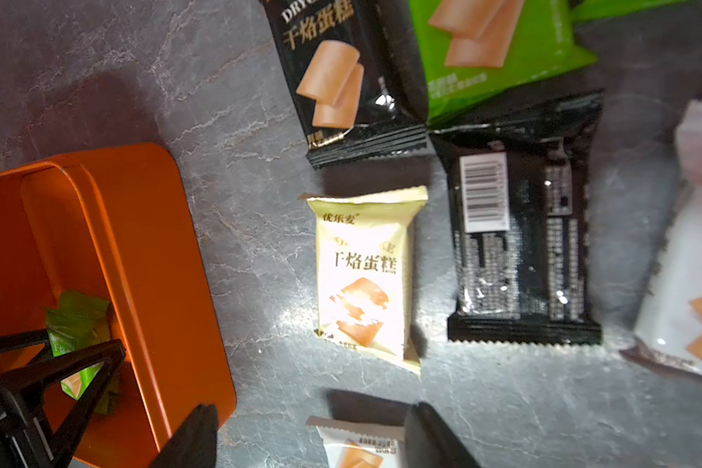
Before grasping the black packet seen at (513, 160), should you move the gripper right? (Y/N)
Y

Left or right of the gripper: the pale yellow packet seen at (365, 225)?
Right

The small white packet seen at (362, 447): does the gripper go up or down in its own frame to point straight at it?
Down

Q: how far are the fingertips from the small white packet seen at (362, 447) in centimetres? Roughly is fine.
~12 cm

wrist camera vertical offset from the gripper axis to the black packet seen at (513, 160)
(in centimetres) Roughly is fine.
5 cm up

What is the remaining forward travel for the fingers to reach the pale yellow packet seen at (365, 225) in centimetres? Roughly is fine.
~8 cm

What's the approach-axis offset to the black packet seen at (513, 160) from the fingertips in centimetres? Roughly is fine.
~6 cm

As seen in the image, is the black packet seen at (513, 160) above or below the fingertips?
Above

